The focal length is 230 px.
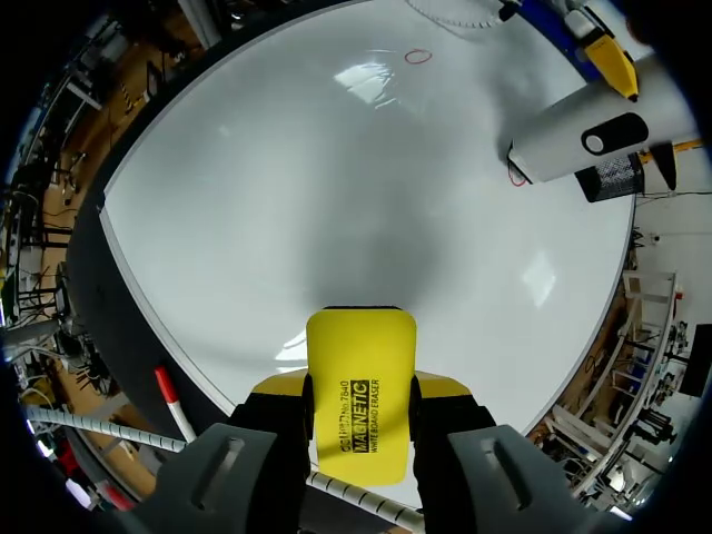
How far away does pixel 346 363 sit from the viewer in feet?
0.305

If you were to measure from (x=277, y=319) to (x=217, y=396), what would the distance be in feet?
0.333

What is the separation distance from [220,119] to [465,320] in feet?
0.918

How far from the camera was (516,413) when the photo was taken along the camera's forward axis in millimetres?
190

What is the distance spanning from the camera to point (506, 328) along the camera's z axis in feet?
0.596

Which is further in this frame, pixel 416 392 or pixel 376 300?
pixel 376 300

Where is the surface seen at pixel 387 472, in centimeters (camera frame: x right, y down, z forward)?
(1.3, 9.9, 8.4)

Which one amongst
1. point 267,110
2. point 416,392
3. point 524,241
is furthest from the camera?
point 524,241

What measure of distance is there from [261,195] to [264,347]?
0.116 meters

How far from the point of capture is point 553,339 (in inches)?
7.48

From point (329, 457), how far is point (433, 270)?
143 mm

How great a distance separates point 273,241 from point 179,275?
9.2 centimetres

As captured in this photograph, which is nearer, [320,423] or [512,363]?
[320,423]

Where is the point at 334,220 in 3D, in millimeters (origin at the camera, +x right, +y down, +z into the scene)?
(-20, -37, 165)

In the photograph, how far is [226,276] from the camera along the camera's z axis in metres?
0.158

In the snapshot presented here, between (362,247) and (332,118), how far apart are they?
11.1cm

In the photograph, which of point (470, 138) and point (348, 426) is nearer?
point (348, 426)

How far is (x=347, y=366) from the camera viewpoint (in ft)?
0.304

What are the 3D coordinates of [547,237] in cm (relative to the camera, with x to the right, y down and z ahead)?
(19.2, -3.6, 18.4)

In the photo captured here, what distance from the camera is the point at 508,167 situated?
0.177 meters

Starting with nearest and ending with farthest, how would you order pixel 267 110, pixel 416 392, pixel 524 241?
pixel 416 392
pixel 267 110
pixel 524 241

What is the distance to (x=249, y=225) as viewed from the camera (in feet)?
0.521

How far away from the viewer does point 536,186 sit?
0.181 meters
